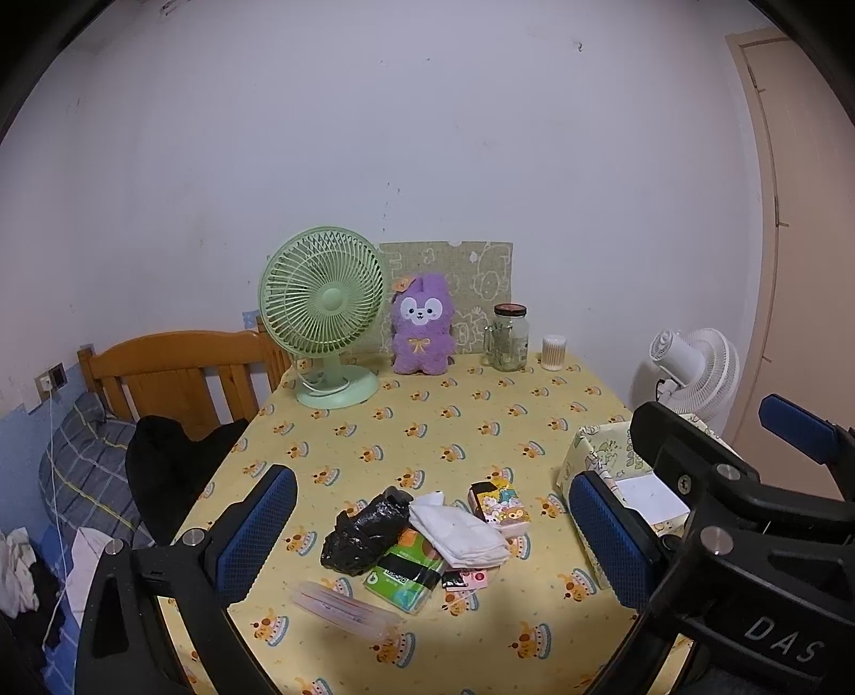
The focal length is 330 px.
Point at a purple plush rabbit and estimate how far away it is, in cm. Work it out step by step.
Location: (422, 344)
Edges: (422, 276), (424, 373)
Size in pixels = √((424 - 422)² + (373 - 276)²) = 97 px
True size ≈ 22.0 cm
Distance = focal length · true size / size in pixels = 330 · 22.0 / 97 = 74.8 cm
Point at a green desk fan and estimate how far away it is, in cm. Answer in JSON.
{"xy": [321, 288], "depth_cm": 46.7}
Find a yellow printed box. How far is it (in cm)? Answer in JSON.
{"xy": [607, 449], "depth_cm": 33.8}
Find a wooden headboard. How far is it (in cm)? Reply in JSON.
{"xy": [161, 368], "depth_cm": 74.8}
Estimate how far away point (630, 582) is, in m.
0.06
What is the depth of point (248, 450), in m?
0.46
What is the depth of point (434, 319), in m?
0.69
